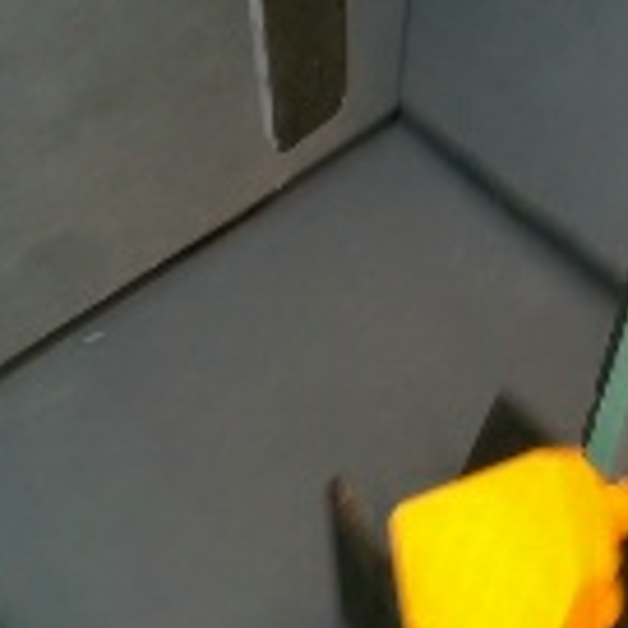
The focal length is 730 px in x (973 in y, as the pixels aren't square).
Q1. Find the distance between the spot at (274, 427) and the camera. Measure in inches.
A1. About 15.0 inches.

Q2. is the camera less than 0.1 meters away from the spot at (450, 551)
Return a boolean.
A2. False

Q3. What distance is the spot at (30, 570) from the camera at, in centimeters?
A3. About 34.7 centimeters.

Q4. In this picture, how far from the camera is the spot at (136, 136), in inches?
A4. About 17.7 inches.

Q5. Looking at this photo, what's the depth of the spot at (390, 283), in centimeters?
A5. About 43.7 centimeters.

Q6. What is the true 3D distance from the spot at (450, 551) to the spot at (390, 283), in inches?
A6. About 8.5 inches.

